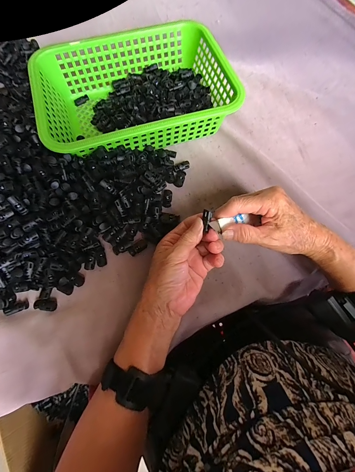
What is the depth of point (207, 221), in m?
0.272
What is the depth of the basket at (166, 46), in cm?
38.5
